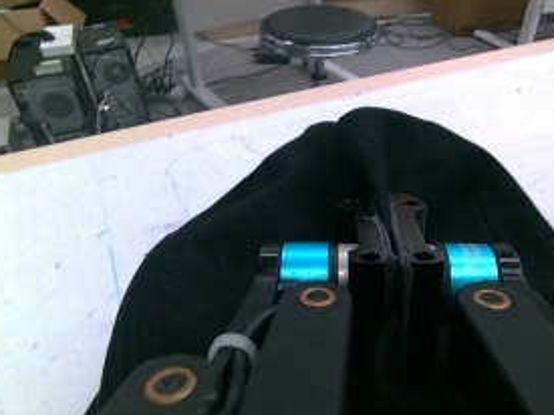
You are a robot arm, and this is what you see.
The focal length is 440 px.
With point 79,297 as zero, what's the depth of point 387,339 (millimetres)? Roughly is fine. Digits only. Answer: -194
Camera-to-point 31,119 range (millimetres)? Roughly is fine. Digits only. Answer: 1384
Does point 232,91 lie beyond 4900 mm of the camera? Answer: No.
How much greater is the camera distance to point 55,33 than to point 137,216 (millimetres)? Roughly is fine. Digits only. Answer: 1187
